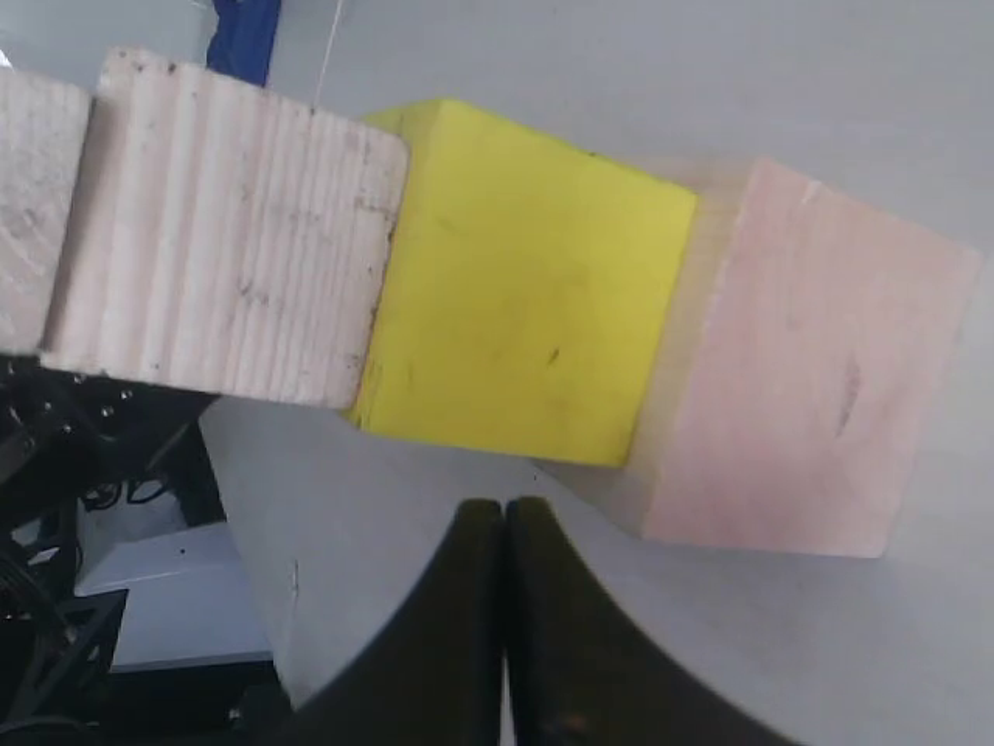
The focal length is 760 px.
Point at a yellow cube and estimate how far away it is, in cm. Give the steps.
Location: (536, 255)
Endpoints: (493, 449), (536, 132)
Apparent size = sqrt((536 - 493)^2 + (449 - 132)^2) = 320 px
True size: about 5.8 cm
Distance = focal length * true size / apparent size = 760 * 5.8 / 320 = 13.8 cm
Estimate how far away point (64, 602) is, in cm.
122.1
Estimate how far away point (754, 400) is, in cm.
15.9
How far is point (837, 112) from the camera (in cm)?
23.2
